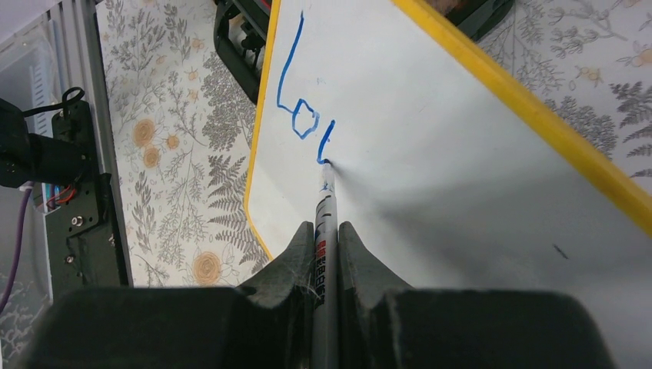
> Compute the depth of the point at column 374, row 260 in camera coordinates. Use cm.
about 9.6 cm
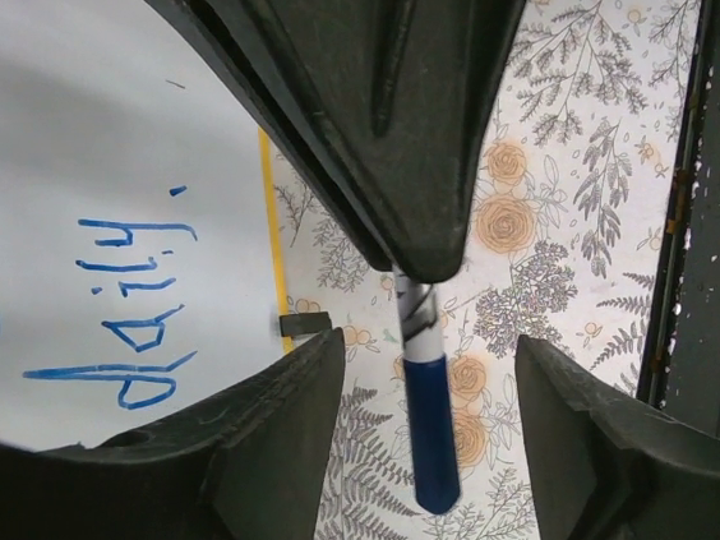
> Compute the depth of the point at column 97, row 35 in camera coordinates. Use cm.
about 30.1 cm
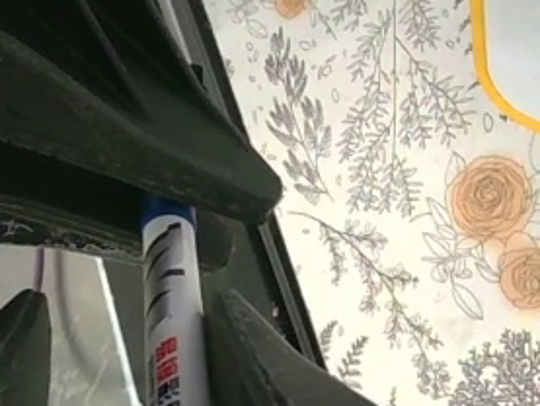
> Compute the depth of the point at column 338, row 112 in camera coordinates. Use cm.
about 47.2 cm
